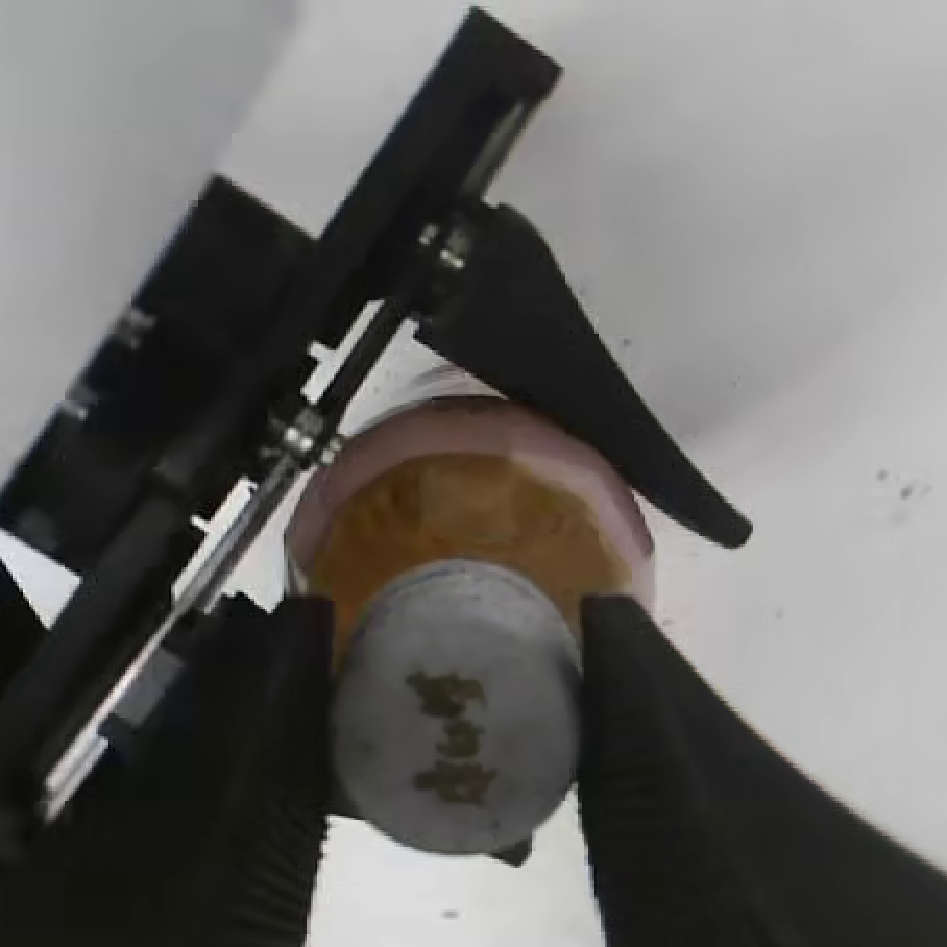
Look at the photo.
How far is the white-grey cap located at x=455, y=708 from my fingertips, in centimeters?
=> roughly 1.4 cm
